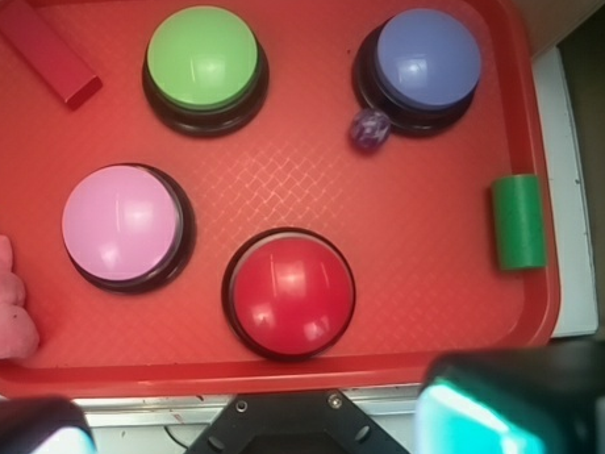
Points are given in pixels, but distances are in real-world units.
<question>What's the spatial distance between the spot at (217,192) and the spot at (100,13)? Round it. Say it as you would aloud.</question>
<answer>Six inches.</answer>
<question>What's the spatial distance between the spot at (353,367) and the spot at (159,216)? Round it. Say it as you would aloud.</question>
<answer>Six inches.</answer>
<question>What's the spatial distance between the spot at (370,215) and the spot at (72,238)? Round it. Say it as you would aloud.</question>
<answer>Eight inches.</answer>
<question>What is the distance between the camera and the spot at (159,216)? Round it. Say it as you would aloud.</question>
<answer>Ten inches.</answer>
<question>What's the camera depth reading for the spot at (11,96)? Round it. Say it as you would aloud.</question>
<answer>Twelve inches.</answer>
